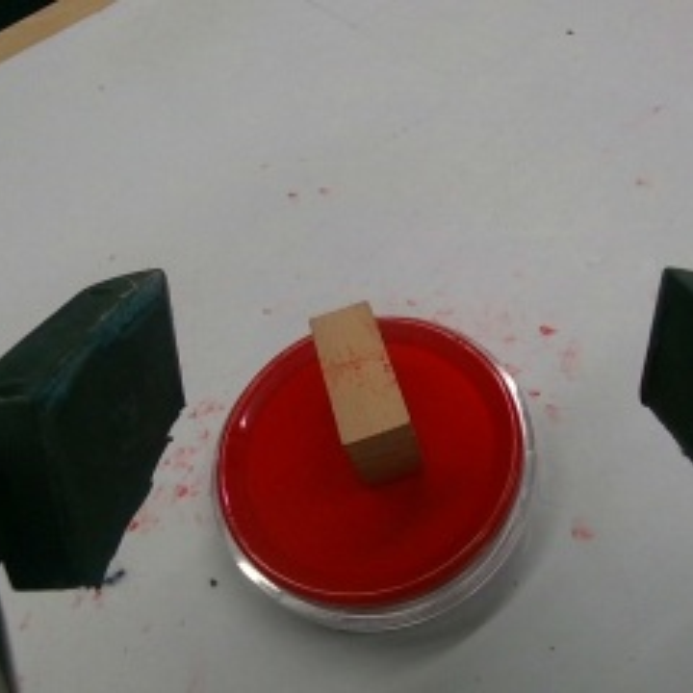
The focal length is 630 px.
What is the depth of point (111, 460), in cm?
8.1
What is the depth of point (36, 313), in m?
0.222
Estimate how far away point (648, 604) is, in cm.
13.4
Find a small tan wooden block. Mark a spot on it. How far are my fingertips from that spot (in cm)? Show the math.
Where the fingertips would meet: pixel (409, 319), depth ≈ 10.8 cm
Small tan wooden block: pixel (379, 440), depth ≈ 13.2 cm
Forward = object depth − fingertip depth = 13.2 − 10.8 = 2.4 cm
Right of the fingertips ≈ -0.5 cm
Down from the fingertips ≈ 2.4 cm
Total distance = √(forward² + right² + down²) = √(2.4² + (-0.5)² + 2.4²) = 3.4 cm
